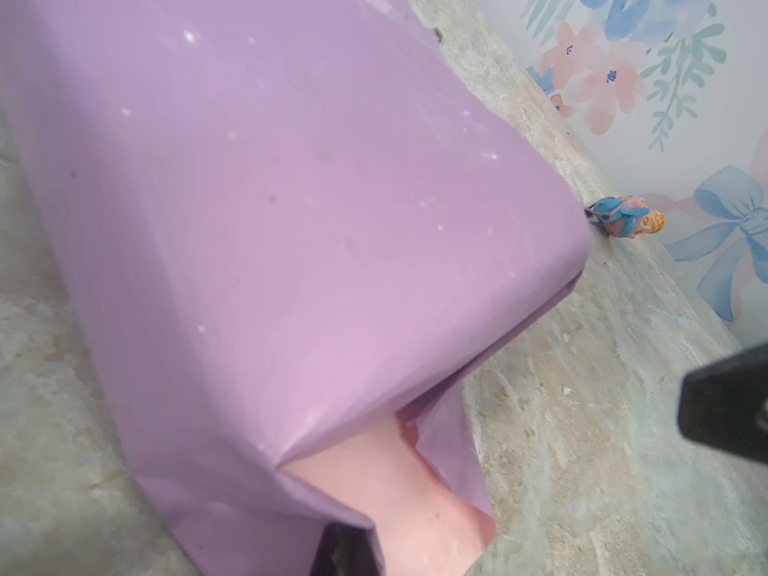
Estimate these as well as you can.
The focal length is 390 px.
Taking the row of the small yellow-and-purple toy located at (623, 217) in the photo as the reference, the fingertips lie below it.
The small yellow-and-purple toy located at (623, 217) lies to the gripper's right.
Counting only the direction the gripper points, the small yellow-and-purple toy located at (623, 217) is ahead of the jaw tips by 0.314 m.
